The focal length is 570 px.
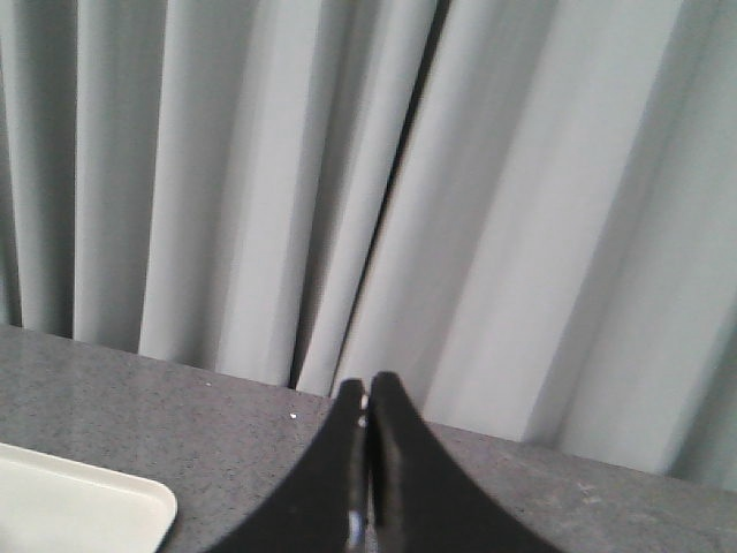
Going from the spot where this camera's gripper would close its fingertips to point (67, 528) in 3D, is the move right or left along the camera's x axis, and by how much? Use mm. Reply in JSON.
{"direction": "left", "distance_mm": 235}

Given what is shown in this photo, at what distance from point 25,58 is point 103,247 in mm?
215

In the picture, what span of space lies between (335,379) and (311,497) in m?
0.634

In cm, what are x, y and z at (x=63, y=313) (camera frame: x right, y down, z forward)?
(-38.4, 6.5, 73.0)

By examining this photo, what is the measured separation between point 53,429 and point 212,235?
25.8 centimetres

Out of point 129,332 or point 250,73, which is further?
point 129,332

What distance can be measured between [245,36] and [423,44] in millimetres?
186

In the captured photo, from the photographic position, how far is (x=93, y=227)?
0.662 m

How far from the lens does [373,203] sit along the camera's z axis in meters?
0.617

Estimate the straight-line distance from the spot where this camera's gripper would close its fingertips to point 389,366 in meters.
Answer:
0.583

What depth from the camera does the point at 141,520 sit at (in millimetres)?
465

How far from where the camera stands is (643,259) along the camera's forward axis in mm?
652

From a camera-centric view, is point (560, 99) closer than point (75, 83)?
Yes

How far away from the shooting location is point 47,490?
0.475m

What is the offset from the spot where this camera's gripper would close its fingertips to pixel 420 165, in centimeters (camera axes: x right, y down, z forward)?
(5.6, -13.5, 47.9)

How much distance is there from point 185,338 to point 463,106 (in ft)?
1.407

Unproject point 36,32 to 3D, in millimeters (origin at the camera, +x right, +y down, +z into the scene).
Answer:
(-342, -240, 595)

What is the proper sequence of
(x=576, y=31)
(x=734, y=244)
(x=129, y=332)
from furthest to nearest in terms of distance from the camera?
(x=129, y=332), (x=734, y=244), (x=576, y=31)

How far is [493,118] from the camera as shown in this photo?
0.610m

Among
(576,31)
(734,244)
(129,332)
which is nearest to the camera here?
(576,31)

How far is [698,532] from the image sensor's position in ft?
1.952

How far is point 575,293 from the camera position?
0.621m

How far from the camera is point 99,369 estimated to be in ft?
2.138

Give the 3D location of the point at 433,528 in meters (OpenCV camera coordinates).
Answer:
(0.008, 0.030, 0.064)

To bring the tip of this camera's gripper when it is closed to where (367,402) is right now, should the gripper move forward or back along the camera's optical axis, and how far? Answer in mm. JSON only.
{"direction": "back", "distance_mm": 18}

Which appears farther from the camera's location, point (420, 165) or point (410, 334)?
point (410, 334)

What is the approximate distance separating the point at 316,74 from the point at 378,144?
9.4 cm
